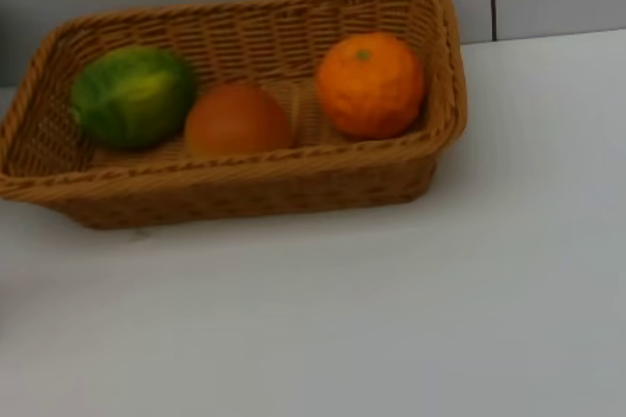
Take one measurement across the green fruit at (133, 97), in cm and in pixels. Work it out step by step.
Real size ≈ 7.1 cm
Opposite edges: (133, 46), (133, 149)
Apparent size = 149 - 46 = 103 px
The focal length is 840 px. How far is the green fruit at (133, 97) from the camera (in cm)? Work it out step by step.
Distance = focal length × real size / apparent size = 840 × 7.1 / 103 = 57.9 cm
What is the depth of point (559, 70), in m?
0.674
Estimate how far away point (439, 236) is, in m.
0.549
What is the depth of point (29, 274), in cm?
55.3
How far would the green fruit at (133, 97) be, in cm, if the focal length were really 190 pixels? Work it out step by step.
Distance = focal length × real size / apparent size = 190 × 7.1 / 103 = 13.1 cm
